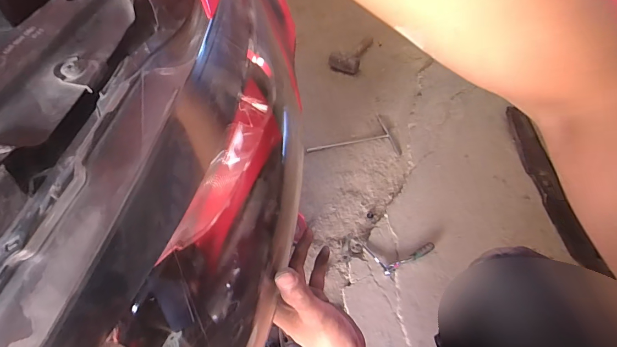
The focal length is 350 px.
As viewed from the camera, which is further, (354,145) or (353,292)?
(354,145)

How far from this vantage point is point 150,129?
21.1 cm

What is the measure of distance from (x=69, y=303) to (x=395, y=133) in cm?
115.1

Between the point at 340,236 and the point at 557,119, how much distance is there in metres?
0.813

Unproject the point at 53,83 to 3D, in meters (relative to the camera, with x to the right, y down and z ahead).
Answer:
(-0.163, -0.058, 0.223)

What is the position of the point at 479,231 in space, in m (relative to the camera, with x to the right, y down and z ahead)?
(0.460, 0.156, 0.941)

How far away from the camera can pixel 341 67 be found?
1.434m

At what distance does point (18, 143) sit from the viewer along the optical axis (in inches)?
7.57

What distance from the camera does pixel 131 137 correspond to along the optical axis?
0.209 metres

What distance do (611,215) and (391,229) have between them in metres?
0.803

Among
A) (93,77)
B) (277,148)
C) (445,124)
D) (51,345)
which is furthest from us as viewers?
(445,124)

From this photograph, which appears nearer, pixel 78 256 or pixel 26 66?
pixel 78 256

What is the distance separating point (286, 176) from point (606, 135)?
0.881 feet

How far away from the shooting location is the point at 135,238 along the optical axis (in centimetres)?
19.6

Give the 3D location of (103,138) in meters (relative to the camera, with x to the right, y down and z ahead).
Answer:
(-0.121, -0.021, 0.206)

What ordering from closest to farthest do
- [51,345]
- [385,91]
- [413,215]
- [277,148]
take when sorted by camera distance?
[51,345] → [277,148] → [413,215] → [385,91]

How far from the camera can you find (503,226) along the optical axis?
0.931m

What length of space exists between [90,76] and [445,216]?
0.946 m

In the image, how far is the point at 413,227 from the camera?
3.186 ft

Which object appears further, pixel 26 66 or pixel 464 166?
pixel 464 166

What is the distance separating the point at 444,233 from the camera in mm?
944

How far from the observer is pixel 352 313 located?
847mm

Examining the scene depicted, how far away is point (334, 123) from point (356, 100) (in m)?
0.166
